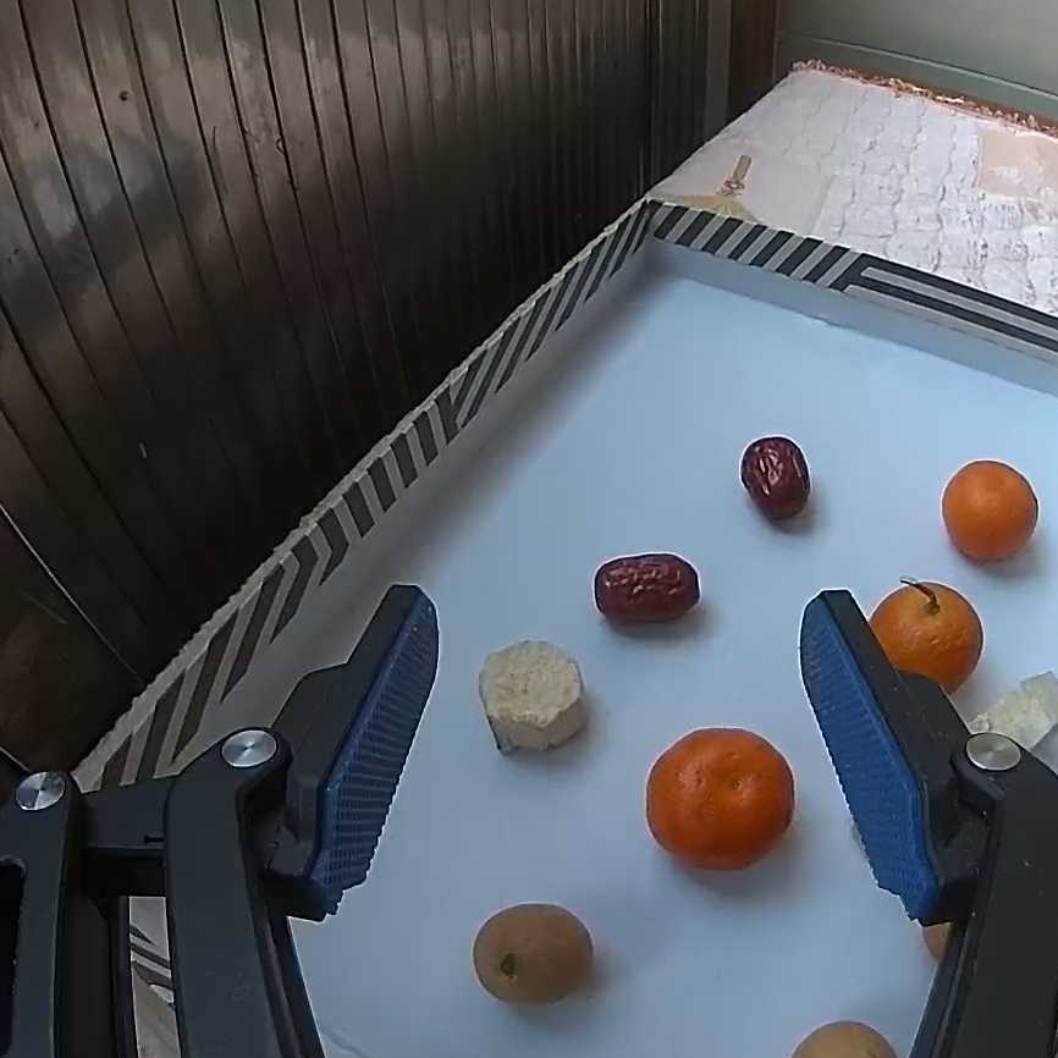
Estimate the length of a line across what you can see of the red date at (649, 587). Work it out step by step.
True size ≈ 2.9 cm
Endpoints: (594, 587), (699, 587)
Size in pixels = 699 - 594 = 105 px
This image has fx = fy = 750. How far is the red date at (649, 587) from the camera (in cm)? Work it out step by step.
Depth = focal length * true size / size in pixels = 750 * 2.9 / 105 = 20.7 cm
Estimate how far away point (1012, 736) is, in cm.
15.4
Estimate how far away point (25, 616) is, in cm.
22.2
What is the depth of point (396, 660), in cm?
9.7
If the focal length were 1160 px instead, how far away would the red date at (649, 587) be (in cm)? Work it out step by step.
Depth = focal length * true size / size in pixels = 1160 * 2.9 / 105 = 32.0 cm
